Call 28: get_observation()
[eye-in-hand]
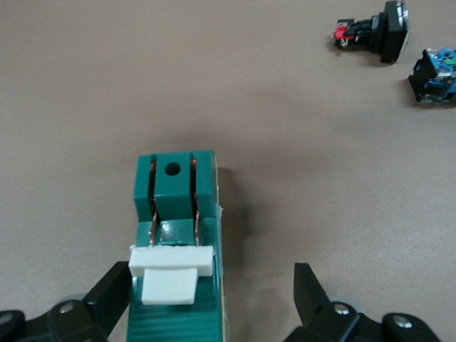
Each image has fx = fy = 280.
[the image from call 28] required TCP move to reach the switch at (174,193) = 0.7 inches to the left / 2.1 inches up / 0.7 inches back.
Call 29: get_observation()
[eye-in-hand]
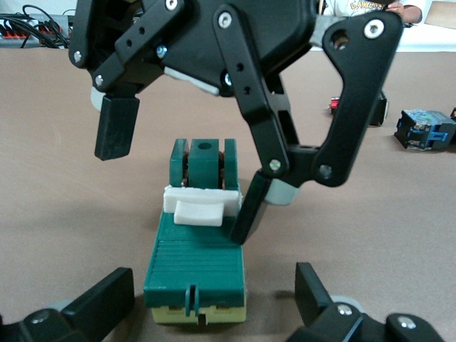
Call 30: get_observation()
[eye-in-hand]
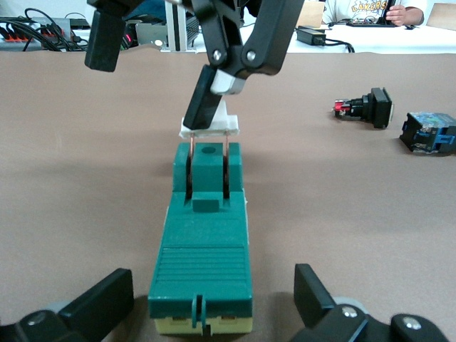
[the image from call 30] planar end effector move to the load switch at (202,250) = 0.1 inches to the left / 1.1 inches up.
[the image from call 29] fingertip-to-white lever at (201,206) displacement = 0.1 inches to the left / 1.9 inches up / 1.0 inches back.
